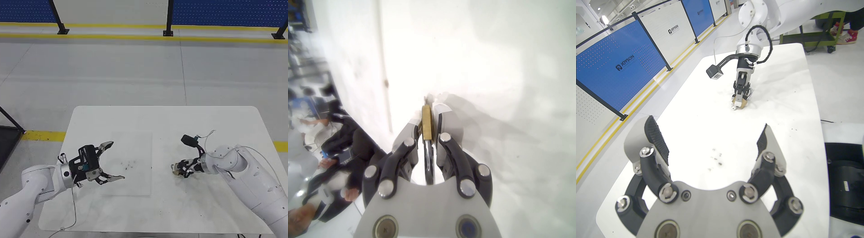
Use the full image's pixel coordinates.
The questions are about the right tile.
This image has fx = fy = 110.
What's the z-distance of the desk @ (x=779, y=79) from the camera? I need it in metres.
0.412m

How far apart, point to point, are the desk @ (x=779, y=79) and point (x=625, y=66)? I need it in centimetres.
228.6cm

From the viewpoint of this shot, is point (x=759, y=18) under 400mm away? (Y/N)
Y

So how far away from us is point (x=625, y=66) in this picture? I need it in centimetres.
172.9cm

